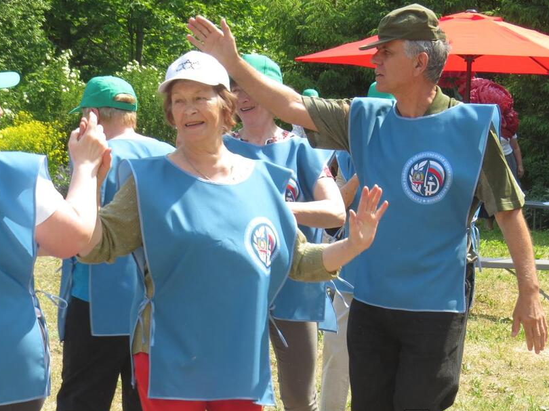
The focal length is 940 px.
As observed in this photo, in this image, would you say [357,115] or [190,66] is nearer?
[190,66]

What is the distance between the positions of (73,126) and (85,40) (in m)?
12.7

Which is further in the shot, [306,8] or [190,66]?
[306,8]

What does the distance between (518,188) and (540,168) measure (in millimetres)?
15611

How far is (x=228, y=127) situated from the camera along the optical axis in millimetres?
3358

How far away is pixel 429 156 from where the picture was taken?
3.75m

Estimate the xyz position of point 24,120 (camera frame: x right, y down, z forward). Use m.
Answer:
(-5.62, -1.92, 21.03)

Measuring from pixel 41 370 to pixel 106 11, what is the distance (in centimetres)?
2881

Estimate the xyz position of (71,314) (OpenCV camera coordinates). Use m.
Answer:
(-0.88, 0.47, 4.10)

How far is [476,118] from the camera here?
3.75m

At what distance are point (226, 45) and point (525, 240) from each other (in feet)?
4.65

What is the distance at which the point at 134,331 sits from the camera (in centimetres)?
323

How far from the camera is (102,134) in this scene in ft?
9.90

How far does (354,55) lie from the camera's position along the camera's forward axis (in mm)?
9314

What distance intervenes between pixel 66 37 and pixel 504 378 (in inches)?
1082

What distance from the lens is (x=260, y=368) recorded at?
3.21 metres

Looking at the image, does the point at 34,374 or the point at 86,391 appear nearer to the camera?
the point at 34,374

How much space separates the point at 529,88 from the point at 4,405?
17114mm

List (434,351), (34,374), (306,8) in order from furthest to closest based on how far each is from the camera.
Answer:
(306,8) → (434,351) → (34,374)

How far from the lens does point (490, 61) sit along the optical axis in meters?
10.0

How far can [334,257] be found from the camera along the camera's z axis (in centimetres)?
333

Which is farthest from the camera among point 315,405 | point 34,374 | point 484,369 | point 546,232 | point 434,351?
point 546,232

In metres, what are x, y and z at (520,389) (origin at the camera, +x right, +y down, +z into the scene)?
(1.71, 1.28, 6.59)
